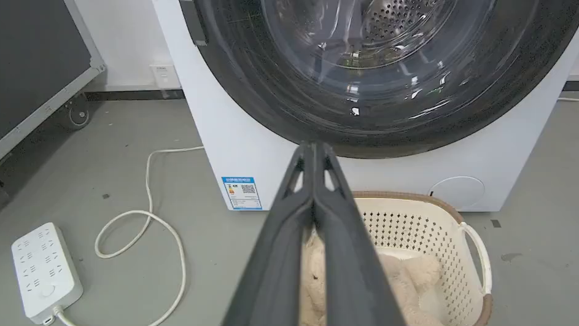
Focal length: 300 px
The spot at (175, 251) is how far from the camera, in mm?
Answer:
698
Looking at this photo, is the spot at (384, 21) farther from the camera than the spot at (130, 232)?
Answer:
No
How far is the spot at (252, 218) located from the spot at (175, 251), in mm?
Answer:
176
Need the closer of the spot at (68, 35) and the spot at (19, 73) to the camera.
Answer:
spot at (19, 73)
What margin of depth does the spot at (116, 72) have over the spot at (252, 218), in mm?
Answer:
433
